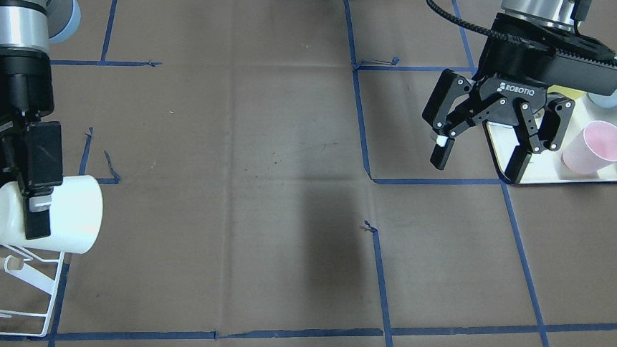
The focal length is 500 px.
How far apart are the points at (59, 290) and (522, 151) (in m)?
0.67
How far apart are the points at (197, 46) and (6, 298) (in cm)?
53.6
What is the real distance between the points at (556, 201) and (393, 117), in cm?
30.9
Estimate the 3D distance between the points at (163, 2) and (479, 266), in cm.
76.9
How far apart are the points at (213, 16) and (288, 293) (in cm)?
55.9
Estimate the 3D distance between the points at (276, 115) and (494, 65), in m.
0.48
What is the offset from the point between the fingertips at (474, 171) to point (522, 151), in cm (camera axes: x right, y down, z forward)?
5.0, -2.3, -0.5
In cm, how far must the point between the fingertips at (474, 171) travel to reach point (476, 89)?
10.0
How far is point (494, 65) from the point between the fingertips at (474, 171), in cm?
12.6
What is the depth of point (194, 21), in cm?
102.5
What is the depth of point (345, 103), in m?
0.94
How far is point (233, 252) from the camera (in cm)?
79.6
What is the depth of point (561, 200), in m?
0.87
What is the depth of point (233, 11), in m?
1.04
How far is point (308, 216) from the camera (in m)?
0.83
